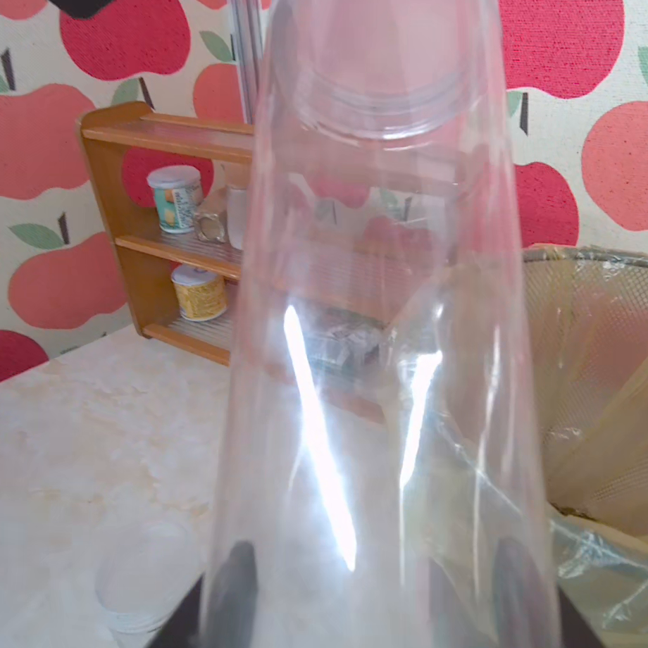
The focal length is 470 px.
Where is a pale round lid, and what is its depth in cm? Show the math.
Pixel: (179, 175)
Edges: (146, 178), (199, 174)
Apparent span = √((199 - 146)² + (178 - 174)²) = 53 px
True span ≈ 7.1 cm
Depth = focal length × true span / apparent span = 470 × 7.1 / 53 = 63.0 cm
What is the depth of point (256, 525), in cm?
6.1
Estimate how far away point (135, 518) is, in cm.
48.1
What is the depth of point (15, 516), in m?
0.486
